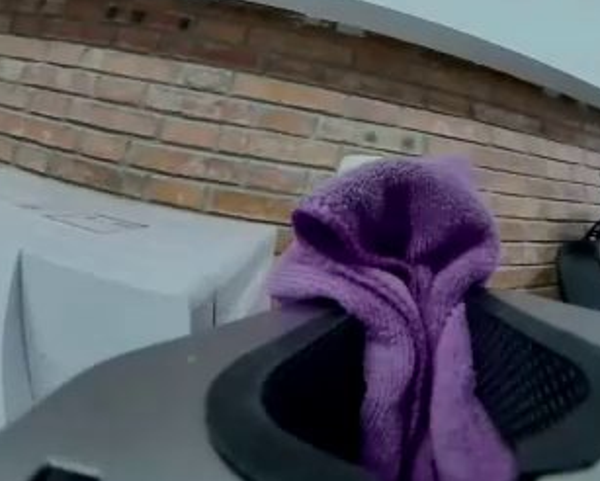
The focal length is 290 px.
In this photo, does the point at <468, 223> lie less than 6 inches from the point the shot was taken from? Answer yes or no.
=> Yes
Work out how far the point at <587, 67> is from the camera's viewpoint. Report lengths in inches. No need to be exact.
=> Approximately 16 inches
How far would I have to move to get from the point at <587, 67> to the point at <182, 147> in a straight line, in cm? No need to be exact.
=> Approximately 99 centimeters
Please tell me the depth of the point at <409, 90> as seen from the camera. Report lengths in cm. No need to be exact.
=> Approximately 57 centimeters
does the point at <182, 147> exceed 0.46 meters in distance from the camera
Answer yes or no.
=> Yes
